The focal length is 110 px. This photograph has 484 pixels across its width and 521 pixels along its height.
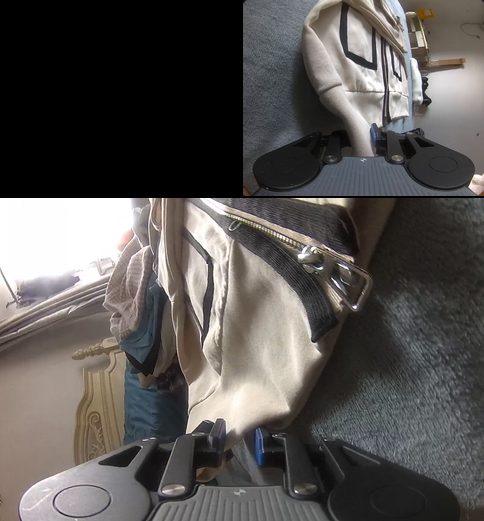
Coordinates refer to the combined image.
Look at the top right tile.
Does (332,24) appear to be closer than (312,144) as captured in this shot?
No

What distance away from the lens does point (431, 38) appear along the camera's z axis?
60.80 inches

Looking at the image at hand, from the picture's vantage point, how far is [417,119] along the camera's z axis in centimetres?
169.7

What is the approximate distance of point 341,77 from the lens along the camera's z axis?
154 mm

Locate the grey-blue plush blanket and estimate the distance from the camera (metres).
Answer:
(273, 67), 0.081 metres

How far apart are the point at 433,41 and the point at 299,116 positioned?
2.20 m

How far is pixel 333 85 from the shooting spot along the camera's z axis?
0.09 meters

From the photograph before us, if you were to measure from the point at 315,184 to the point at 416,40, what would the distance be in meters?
1.79

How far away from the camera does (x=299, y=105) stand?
0.11 meters

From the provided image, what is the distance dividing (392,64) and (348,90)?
0.760 ft

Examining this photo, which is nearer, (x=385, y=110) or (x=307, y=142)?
(x=307, y=142)

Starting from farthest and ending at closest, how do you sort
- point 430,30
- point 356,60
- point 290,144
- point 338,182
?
point 430,30 > point 356,60 > point 290,144 > point 338,182

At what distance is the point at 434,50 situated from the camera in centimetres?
154.0

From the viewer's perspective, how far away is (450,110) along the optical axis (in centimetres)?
141.9

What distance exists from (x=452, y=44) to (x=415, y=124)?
1.59 metres

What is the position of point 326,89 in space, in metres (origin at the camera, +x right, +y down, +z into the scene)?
(-0.032, -0.008, 0.092)

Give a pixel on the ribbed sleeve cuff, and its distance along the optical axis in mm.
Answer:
(354, 129), 95 mm

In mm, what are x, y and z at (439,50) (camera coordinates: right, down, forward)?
(1313, -837, 1490)

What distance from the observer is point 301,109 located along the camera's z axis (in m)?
0.11
